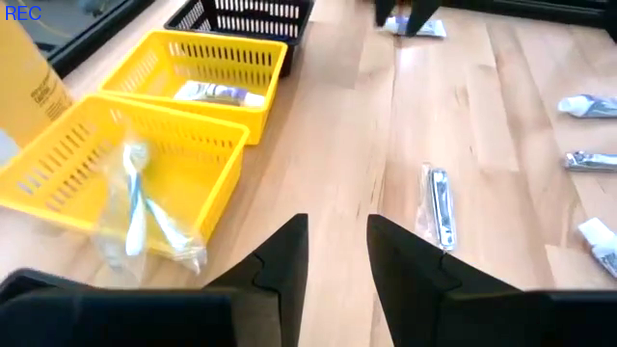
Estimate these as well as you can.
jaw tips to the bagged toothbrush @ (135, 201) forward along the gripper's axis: 8 centimeters
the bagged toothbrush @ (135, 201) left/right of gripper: left
